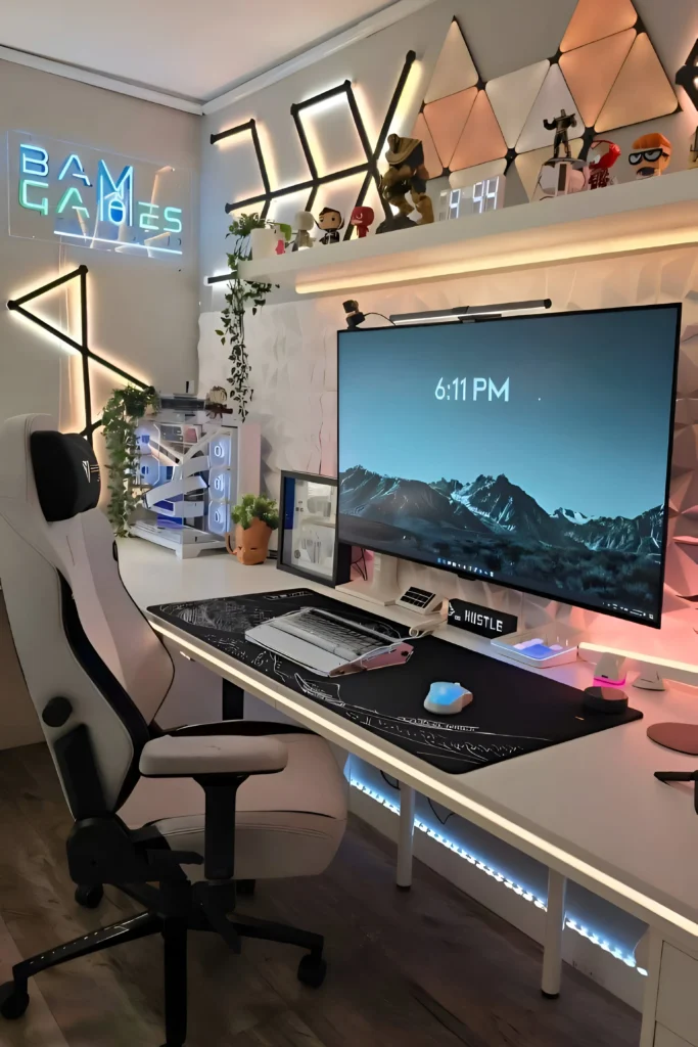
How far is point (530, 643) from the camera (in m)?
1.750
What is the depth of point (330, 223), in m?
2.277
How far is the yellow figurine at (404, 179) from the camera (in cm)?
203.5
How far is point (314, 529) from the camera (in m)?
2.416
